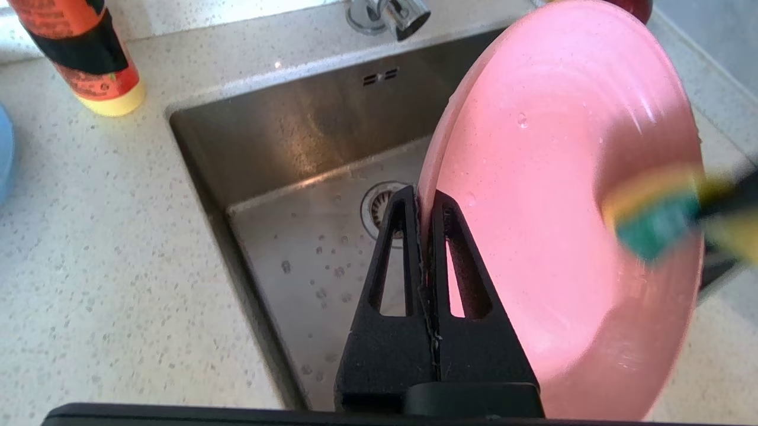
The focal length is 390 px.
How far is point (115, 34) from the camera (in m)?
0.305
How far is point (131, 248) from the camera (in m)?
0.305
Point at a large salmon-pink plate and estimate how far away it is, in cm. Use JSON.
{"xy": [568, 194], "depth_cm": 18.7}
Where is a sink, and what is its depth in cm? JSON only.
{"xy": [284, 177], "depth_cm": 56.4}
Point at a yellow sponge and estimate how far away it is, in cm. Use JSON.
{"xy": [657, 219], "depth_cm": 19.4}
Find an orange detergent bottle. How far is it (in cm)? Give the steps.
Position in the image: (80, 52)
Edge pixels: (54, 65), (114, 29)
Span in pixels = sqrt((114 - 54)^2 + (65 - 29)^2) = 70 px
Actual span: about 5.3 cm
Distance from the camera = focal length * actual span / span in pixels = 390 * 5.3 / 70 = 29.5 cm
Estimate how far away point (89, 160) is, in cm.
33.0
